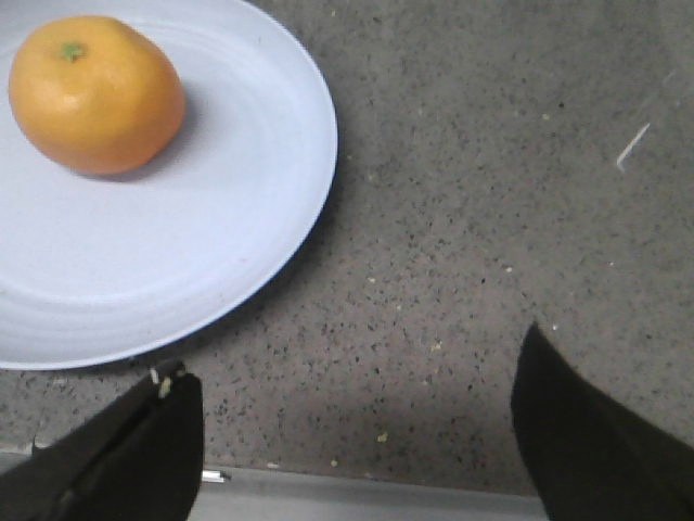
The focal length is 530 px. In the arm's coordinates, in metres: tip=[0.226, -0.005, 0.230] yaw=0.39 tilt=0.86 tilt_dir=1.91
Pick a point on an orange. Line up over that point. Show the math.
Orange: at (98, 100)
Going straight down, the gripper lands at: (341, 465)
Gap right in the picture: about -0.102 m
Gap up in the picture: about 0.136 m
Picture right, in the arm's axes = (cos(yaw), sin(yaw)) = (cos(0.39), sin(0.39)) = (0.925, 0.380)
Picture up, in the arm's axes = (-sin(yaw), cos(yaw)) = (-0.380, 0.925)
Move = gap right * picture right + gap up * picture up = -0.102 * (0.925, 0.380) + 0.136 * (-0.380, 0.925) = (-0.146, 0.087) m
Goal = tip + move = (0.226, -0.005) + (-0.146, 0.087) = (0.080, 0.082) m
Length of the move = sqrt((-0.146)^2 + 0.087^2) = 0.170 m
Already lined up (within 0.02 m)? 0.170 >= 0.02, so no
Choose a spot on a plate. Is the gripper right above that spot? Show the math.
Plate: at (119, 265)
Going straight down, the gripper lands at: (341, 465)
Gap right in the picture: about -0.103 m
Gap up in the picture: about 0.087 m
Picture right, in the arm's axes = (cos(yaw), sin(yaw)) = (cos(0.39), sin(0.39)) = (0.925, 0.380)
Picture up, in the arm's axes = (-sin(yaw), cos(yaw)) = (-0.380, 0.925)
Move = gap right * picture right + gap up * picture up = -0.103 * (0.925, 0.380) + 0.087 * (-0.380, 0.925) = (-0.128, 0.041) m
Goal = tip + move = (0.226, -0.005) + (-0.128, 0.041) = (0.098, 0.036) m
Length of the move = sqrt((-0.128)^2 + 0.041^2) = 0.134 m
Lined up (within 0.02 m)? 0.134 >= 0.02, so no
